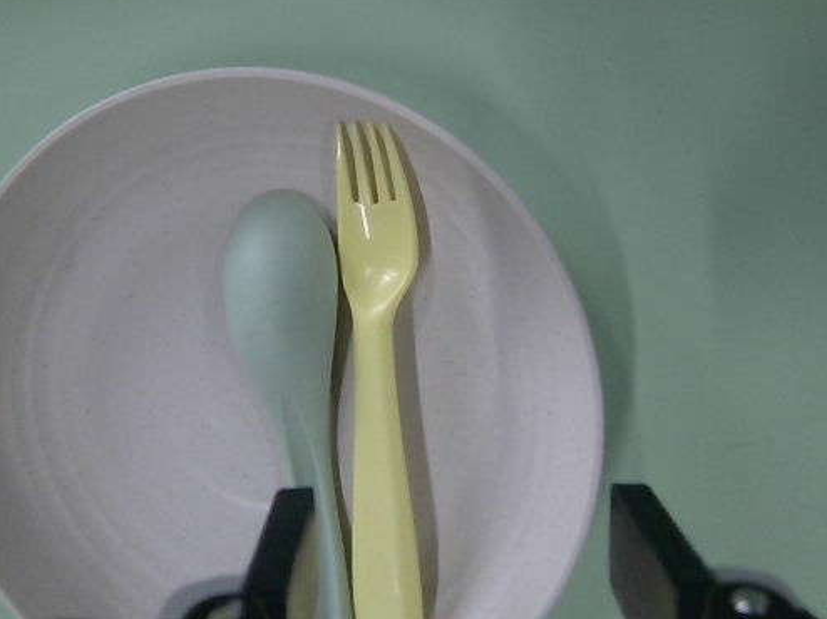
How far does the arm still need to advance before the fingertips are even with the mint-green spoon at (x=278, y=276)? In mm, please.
About 68 mm
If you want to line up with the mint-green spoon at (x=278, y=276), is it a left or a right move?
Left
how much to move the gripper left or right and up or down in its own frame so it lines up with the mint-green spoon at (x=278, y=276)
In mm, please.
48 mm left; 42 mm up
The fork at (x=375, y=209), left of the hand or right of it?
Left
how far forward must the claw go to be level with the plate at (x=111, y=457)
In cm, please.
About 8.9 cm
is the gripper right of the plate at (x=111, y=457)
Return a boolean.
True
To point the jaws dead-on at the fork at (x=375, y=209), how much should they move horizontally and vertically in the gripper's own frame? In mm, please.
21 mm left; 61 mm up
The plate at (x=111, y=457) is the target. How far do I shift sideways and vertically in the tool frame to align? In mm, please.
108 mm left; 20 mm down
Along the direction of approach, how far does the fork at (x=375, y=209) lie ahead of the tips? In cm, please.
About 7.5 cm
